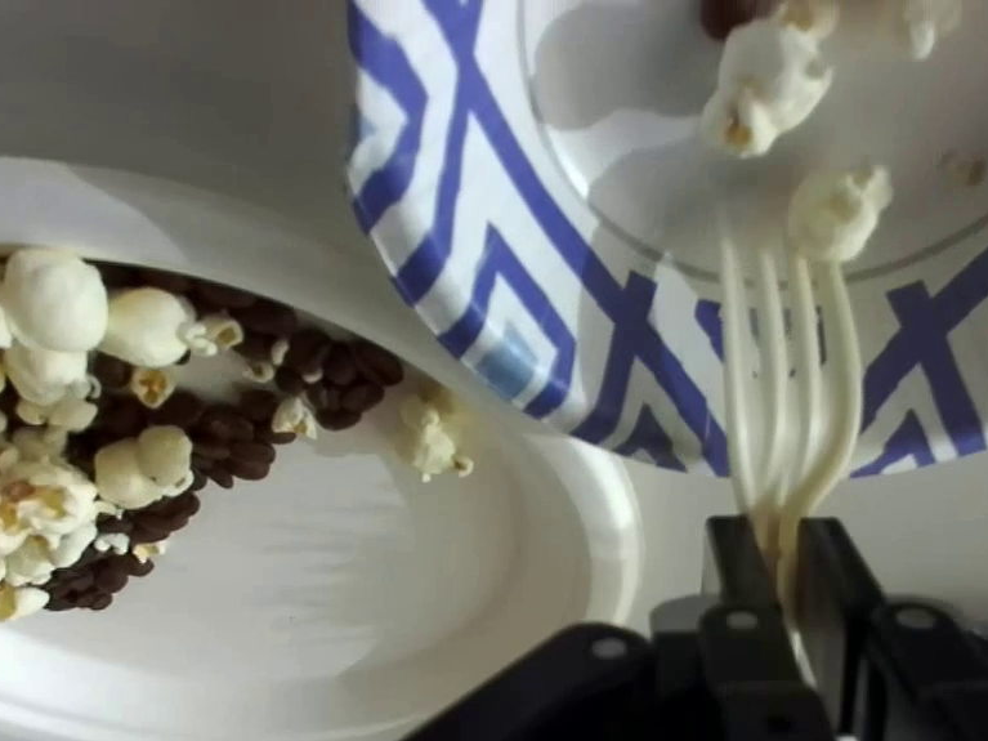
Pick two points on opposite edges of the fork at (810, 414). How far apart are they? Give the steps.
True span ≈ 2.3 cm
Endpoints: (727, 420), (860, 412)
Apparent span = √((860 − 727)² + (420 − 412)²) = 133 px
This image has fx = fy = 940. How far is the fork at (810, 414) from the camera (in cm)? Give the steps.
Depth = focal length × true span / apparent span = 940 × 2.3 / 133 = 16.3 cm
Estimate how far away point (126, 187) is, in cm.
14.9
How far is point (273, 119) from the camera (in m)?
0.161
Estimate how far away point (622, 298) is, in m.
0.174
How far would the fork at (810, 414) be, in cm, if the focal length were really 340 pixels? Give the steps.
Depth = focal length × true span / apparent span = 340 × 2.3 / 133 = 5.9 cm
